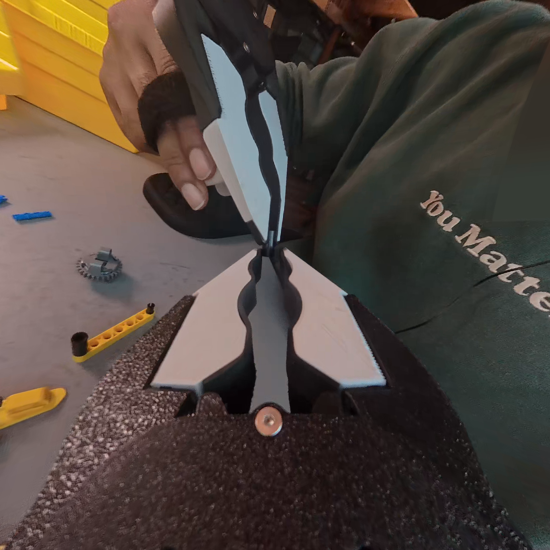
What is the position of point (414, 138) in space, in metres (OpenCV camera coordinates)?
(0.132, -0.128, 0.217)

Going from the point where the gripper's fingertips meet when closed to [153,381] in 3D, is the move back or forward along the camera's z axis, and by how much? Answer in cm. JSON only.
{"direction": "back", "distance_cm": 8.9}

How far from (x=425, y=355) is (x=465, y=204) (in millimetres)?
118

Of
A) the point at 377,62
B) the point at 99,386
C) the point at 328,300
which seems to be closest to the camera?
the point at 99,386

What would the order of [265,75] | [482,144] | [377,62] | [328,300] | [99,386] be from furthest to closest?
1. [377,62]
2. [482,144]
3. [265,75]
4. [328,300]
5. [99,386]

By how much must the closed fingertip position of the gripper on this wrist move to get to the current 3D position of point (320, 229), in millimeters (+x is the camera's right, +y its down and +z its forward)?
(54, -39, 121)

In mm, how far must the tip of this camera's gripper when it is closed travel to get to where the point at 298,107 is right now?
280

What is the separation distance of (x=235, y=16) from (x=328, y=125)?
0.713 feet

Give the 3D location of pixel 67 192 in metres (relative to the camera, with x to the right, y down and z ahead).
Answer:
(-0.214, -0.085, 0.237)

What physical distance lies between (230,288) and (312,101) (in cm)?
33.5

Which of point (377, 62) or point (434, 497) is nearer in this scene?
point (434, 497)

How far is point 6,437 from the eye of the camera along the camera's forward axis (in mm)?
112

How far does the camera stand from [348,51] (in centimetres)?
482.6

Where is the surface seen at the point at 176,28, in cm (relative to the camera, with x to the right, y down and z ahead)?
(-4.3, -10.7, 10.0)

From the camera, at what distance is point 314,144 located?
34.0 centimetres

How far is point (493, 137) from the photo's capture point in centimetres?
17.6

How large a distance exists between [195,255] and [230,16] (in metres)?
0.192

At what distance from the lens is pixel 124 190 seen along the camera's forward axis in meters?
0.284

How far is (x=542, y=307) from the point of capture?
0.140 m

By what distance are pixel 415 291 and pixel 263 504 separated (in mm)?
187

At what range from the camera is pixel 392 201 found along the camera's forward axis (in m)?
0.212

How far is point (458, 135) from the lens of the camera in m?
0.196

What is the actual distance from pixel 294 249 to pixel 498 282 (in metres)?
0.215

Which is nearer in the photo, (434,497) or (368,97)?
(434,497)

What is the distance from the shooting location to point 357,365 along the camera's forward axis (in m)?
0.069

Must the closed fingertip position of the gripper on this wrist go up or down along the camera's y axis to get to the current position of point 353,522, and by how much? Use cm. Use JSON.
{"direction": "down", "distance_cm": 5.6}
